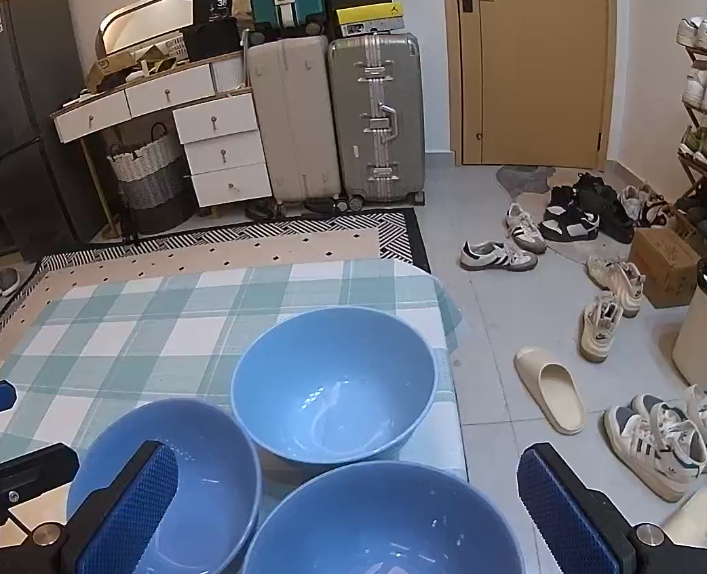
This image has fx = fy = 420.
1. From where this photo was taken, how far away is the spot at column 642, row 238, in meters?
1.342 meters
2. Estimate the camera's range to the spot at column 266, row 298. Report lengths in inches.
25.9 inches
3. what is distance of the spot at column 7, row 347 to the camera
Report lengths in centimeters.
145.3 centimeters
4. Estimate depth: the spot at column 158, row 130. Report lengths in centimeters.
217.9 centimeters
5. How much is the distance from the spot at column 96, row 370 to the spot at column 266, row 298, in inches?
11.9 inches
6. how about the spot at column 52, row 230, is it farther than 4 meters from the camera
no
